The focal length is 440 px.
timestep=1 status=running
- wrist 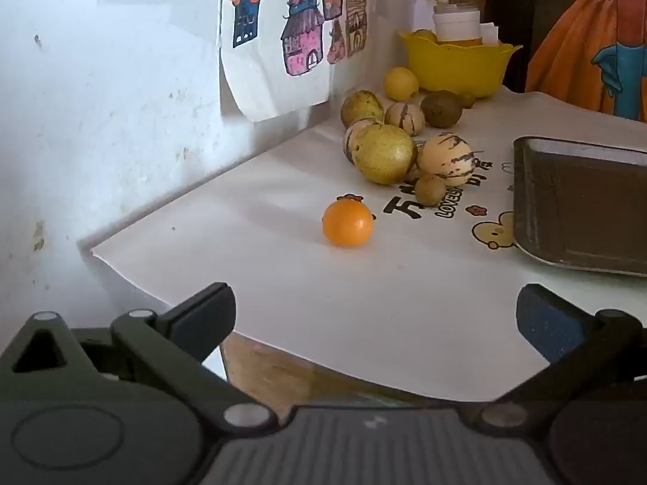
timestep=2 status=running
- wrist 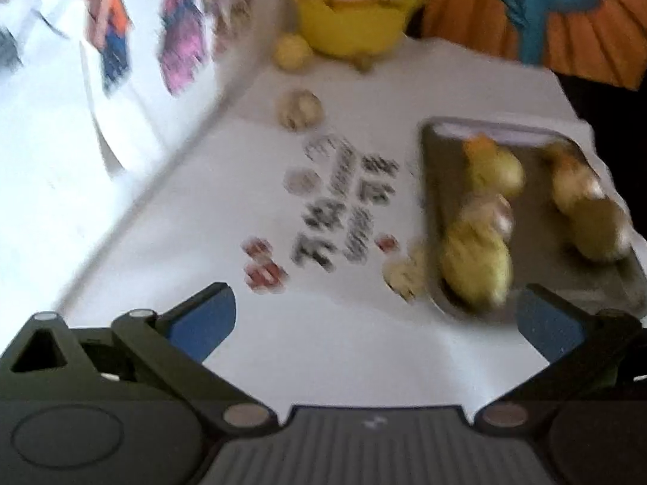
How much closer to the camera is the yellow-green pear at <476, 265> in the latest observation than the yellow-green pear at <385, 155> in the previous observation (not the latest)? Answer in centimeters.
8.0
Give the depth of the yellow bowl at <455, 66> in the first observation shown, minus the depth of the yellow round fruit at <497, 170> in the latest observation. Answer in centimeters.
28.8
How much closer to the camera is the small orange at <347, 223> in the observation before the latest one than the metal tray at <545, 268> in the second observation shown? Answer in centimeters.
6.8
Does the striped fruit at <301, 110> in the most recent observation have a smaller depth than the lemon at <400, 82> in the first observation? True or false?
True
